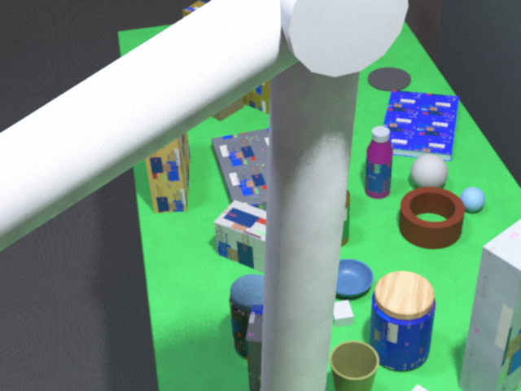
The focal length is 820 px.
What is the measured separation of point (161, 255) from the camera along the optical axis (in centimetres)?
139.2

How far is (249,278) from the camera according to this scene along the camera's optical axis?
1174 millimetres

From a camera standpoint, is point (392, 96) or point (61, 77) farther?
point (61, 77)

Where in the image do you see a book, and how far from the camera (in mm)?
[422,123], 1623 mm

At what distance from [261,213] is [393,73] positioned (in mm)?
606

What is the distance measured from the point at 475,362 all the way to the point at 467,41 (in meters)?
1.120

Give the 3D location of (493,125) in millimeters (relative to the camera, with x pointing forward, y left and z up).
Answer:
(1941, -551, 164)

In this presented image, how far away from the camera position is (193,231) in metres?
1.434

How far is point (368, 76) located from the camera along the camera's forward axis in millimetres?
1788

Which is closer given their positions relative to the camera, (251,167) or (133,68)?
(133,68)

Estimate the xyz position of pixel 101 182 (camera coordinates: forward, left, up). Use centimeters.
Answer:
(60.4, 11.7, 1.0)

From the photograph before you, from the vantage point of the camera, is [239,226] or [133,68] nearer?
[133,68]

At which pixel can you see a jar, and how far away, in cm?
(402, 320), 111.6 cm

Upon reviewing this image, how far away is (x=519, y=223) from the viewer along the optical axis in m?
1.009

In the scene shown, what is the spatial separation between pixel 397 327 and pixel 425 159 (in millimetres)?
427

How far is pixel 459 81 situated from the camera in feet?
6.922

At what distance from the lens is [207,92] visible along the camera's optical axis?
23.31 inches

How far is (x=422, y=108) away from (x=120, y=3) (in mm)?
2443

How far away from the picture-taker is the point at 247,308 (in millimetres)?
1139
